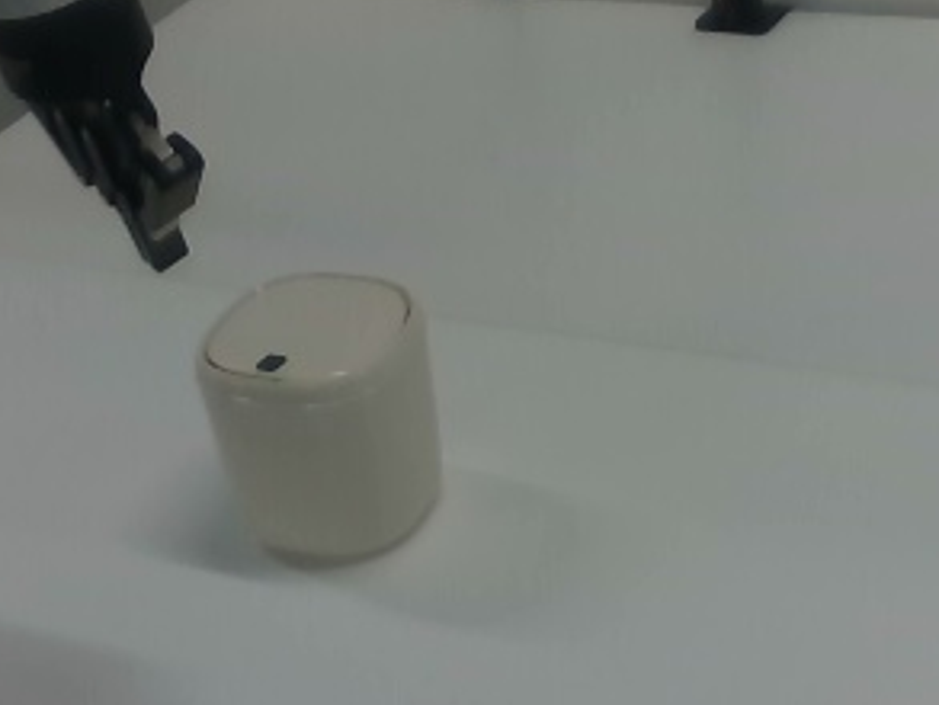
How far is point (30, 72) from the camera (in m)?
0.904
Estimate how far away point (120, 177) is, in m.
0.967
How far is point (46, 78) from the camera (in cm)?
90.6
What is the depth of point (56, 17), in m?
0.890
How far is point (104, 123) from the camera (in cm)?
93.7
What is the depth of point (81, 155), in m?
0.977
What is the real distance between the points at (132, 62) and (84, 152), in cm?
7.6
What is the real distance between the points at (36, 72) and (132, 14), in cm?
5.3
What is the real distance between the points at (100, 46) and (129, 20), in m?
0.020
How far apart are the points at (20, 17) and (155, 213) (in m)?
0.117
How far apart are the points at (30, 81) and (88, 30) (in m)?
0.040
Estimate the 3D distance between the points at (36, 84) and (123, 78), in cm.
4.0
